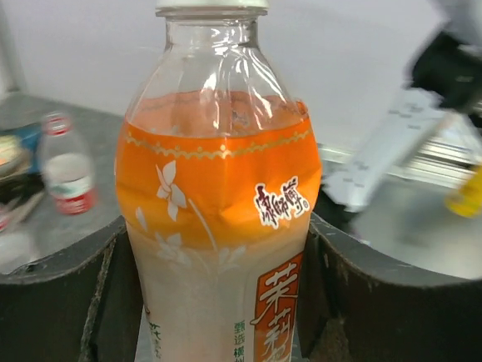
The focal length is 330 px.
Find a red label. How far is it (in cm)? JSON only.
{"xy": [77, 205], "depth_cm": 52.4}
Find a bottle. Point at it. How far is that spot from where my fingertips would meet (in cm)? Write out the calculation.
Where the fingertips would meet: pixel (219, 203), depth ≈ 14.9 cm
Bottle: pixel (67, 169), depth ≈ 47.5 cm
Ahead = object depth - fingertip depth = 47.5 - 14.9 = 32.6 cm
Right of the fingertips ≈ -22.7 cm
Down from the fingertips ≈ -0.9 cm
Total distance = sqrt(ahead^2 + right^2 + down^2) = sqrt(32.6^2 + (-22.7)^2 + (-0.9)^2) = 39.7 cm
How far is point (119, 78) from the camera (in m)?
0.793
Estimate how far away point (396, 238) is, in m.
0.664
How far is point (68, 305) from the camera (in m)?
0.061
